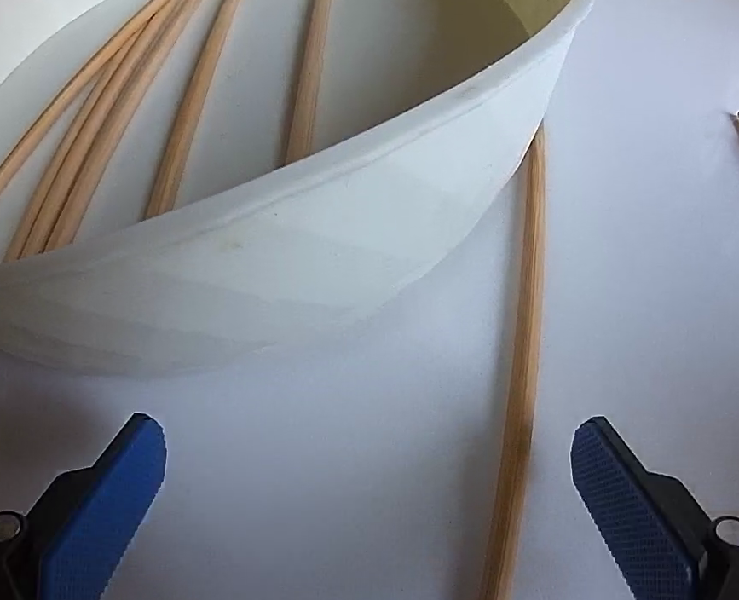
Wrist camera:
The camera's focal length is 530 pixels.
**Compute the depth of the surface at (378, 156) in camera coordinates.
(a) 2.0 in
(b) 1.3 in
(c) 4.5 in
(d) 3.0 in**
d

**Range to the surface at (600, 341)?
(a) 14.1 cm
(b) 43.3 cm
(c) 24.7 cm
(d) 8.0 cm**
a

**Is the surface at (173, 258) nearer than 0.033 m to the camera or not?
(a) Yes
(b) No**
b

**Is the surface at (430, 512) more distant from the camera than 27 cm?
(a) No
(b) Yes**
a

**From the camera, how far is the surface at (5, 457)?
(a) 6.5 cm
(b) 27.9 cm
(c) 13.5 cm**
c

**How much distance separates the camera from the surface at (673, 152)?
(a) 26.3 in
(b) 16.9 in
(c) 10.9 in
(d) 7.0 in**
d

